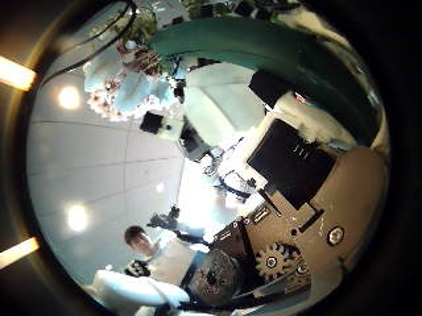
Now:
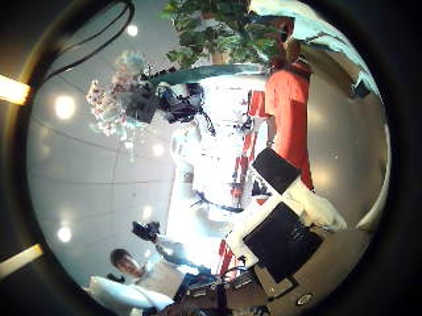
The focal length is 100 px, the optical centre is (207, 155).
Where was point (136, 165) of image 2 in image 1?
[148, 142]
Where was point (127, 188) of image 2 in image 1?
[140, 166]
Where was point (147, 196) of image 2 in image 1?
[159, 173]
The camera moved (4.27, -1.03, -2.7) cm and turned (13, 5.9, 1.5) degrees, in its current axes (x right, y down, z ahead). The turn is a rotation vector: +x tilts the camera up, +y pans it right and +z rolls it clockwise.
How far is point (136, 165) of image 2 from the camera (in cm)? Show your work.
In image 1: (148, 142)
Lens distortion: too large to triangulate
Estimated depth ≈ 173.0 cm
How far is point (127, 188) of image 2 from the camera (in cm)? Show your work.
In image 1: (140, 166)
Lens distortion: too large to triangulate
Estimated depth ≈ 152.0 cm
